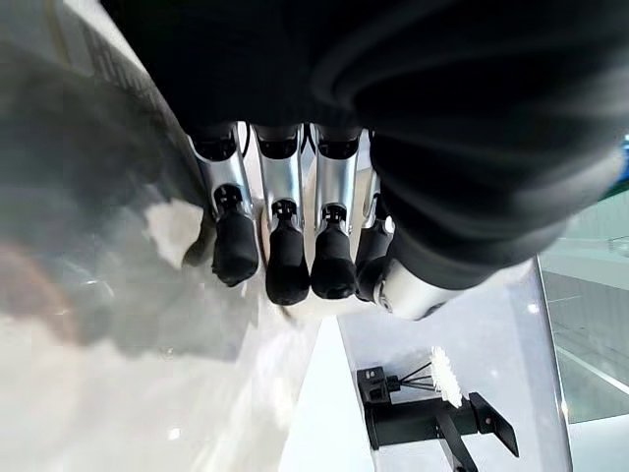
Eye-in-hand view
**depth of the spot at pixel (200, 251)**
Approximately 11.8 centimeters

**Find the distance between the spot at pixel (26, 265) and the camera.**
Approximately 6.2 centimeters

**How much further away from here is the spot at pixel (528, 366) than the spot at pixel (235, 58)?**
Approximately 46.9 centimeters

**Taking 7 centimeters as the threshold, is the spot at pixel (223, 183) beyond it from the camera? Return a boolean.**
True

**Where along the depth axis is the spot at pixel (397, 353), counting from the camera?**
Approximately 54.4 centimeters

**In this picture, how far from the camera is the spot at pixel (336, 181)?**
Approximately 13.2 centimeters

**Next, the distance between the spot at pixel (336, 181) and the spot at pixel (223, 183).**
Approximately 4.6 centimeters

